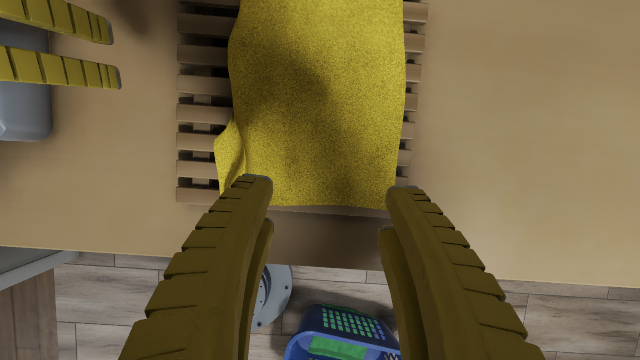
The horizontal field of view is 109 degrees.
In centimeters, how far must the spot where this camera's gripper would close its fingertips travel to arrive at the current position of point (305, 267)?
114.2

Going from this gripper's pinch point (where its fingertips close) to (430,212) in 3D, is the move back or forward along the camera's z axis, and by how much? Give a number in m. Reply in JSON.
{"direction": "back", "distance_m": 0.032}

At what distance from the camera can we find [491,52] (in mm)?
270

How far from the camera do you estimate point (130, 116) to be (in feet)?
0.900

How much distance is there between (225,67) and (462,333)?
293 mm

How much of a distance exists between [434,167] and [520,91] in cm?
13.3

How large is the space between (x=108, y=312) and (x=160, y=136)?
1511 millimetres

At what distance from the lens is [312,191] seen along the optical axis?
0.269m

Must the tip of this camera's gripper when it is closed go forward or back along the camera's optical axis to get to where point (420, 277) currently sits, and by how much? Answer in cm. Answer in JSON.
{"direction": "back", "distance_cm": 6.0}

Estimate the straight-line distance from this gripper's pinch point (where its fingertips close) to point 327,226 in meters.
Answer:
0.151

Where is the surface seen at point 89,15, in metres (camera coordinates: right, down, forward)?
(-0.147, -0.105, 0.148)

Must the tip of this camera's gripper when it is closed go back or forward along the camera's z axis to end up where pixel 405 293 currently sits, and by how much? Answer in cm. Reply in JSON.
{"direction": "back", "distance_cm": 3.8}

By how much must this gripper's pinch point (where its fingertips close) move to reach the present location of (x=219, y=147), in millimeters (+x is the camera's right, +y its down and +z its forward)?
(-118, -58, 116)

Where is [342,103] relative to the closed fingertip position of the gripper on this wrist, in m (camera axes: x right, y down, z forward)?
(0.020, -0.107, 0.114)

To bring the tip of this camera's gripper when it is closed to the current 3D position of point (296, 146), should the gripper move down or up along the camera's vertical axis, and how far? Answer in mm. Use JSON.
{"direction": "up", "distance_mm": 60}

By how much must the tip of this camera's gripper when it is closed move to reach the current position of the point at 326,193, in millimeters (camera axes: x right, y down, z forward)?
(3, -6, 124)

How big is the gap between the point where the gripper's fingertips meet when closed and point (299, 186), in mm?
127

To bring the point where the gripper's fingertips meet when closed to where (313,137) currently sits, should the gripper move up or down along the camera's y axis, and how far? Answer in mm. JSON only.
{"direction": "up", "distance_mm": 70}

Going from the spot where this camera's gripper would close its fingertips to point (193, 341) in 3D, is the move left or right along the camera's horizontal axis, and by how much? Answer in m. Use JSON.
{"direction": "left", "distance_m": 0.034}

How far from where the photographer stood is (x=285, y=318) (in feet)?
4.033
